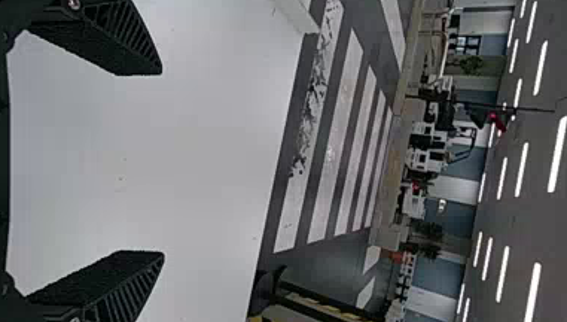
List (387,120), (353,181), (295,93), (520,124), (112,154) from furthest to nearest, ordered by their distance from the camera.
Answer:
(520,124) > (387,120) > (353,181) > (295,93) > (112,154)

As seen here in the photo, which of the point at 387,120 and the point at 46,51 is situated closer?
the point at 46,51

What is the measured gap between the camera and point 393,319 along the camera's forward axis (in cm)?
1038.7

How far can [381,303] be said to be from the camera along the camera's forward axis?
428.56 inches

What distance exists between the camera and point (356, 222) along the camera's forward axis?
5133 mm

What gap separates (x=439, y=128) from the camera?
365.86 inches

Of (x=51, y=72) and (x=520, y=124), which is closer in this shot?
(x=51, y=72)

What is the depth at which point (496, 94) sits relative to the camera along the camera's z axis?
1286.2 cm

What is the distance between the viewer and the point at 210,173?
1.714ft

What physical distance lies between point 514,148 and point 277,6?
9831 mm

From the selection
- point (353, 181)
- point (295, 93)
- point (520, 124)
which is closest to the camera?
point (295, 93)

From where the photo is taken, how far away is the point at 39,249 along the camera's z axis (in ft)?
1.016

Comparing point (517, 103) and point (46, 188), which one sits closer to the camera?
point (46, 188)

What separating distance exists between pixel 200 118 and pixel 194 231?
0.584 ft

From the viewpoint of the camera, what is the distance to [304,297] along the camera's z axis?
2.716 meters

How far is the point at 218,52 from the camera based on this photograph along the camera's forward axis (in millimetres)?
491

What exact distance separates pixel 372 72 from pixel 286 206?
2623mm

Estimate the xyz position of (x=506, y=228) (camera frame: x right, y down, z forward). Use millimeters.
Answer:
(5296, 1613, 7670)

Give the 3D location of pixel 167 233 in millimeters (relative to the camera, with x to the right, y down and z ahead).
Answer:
(-166, 103, 458)

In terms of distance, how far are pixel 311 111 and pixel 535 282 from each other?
491.2cm

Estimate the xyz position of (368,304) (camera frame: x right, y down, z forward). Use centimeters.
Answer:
(208.9, 355.6, 797.7)

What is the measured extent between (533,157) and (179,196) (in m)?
8.023

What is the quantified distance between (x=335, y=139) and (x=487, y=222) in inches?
368.01
